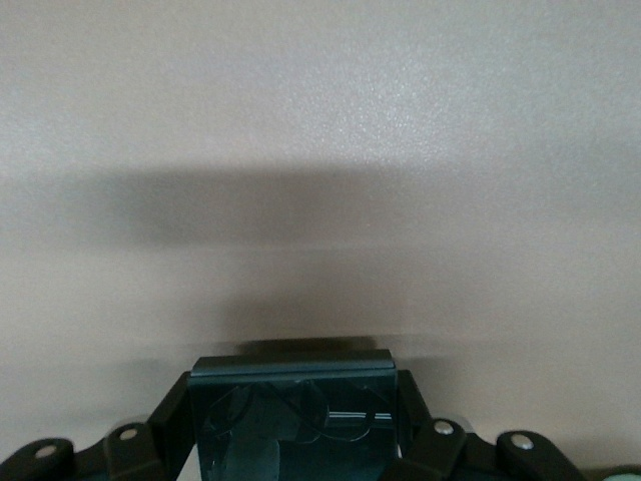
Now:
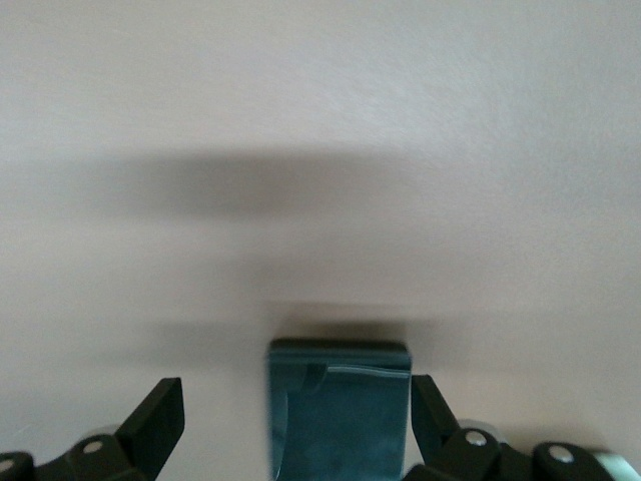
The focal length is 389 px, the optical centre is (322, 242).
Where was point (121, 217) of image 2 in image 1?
[5, 190]
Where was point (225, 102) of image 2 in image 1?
[128, 28]
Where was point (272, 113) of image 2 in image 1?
[191, 40]
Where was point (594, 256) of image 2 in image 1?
[625, 212]
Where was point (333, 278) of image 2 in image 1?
[284, 257]
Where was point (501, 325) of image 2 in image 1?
[508, 310]
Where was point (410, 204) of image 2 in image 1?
[379, 154]
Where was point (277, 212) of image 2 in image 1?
[207, 173]
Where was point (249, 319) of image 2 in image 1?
[181, 317]
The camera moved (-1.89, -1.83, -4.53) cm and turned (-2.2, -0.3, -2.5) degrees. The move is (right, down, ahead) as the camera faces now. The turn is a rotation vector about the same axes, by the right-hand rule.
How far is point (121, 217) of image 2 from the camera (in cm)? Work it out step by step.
Same point in image 1: (5, 190)
Lens distortion: small
With the camera's turn undone = (5, 190) rotated by (2.2, 0.3, 2.5) degrees = (9, 161)
Shift in x = 9 − 121 = -112 px
Pixels from centre = 9 − 322 = -313 px
Depth = (focal length × move right − pixels from centre × move ahead) ÷ shift = (389 × (-1.89) − (-313) × (-4.53)) ÷ (-112) = (-735.21 − 1417.89) ÷ (-112) = -2153.1 ÷ (-112) = 19.2 cm
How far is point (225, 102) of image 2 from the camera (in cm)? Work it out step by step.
Same point in image 1: (128, 28)
Lens distortion: small
With the camera's turn undone = (128, 28) rotated by (2.2, 0.3, 2.5) degrees = (136, 0)
Shift in y = 0 − 102 = -102 px
Pixels from centre = 0 − 242 = -242 px
Depth = (focal length × move down − pixels from centre × move ahead) ÷ shift = (389 × (-1.83) − (-242) × (-4.53)) ÷ (-102) = (-711.87 − 1096.26) ÷ (-102) = -1808.13 ÷ (-102) = 17.7 cm
